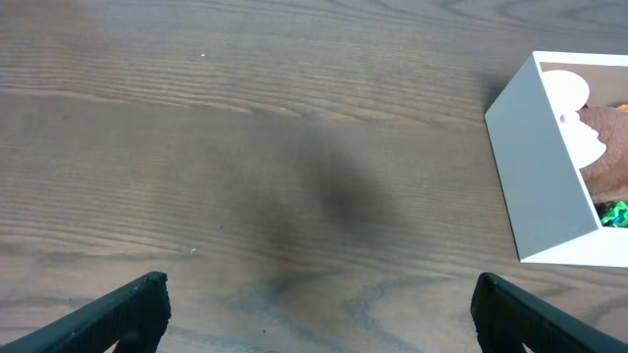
How far is the brown plush toy at x=604, y=175 from where the fingertips are? About 32.9 centimetres from the brown plush toy at x=604, y=175.
